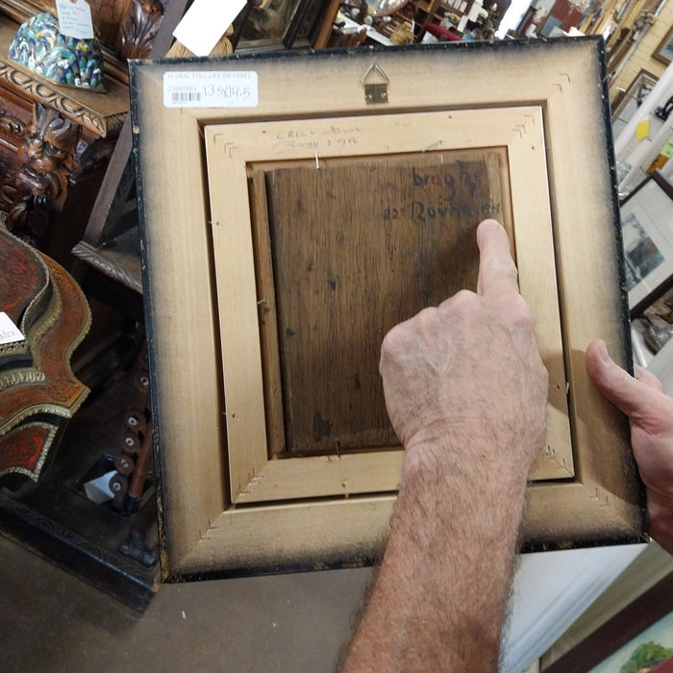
Tell me the distance between the camera and the white price tag at 210,89. In cm, please. -> It's roughly 59.2 centimeters from the lens.
Find the depth of the spot at pixel 203,130. In cm, please. -> About 60.2 centimeters.
Let me know the depth of the framed artwork leaning at 358,261. In cm, please. -> Roughly 60.9 centimeters.
So how far is the framed artwork leaning at 358,261 from the white price tag at 210,89 (cm)? -> Estimated: 16.2 centimeters.
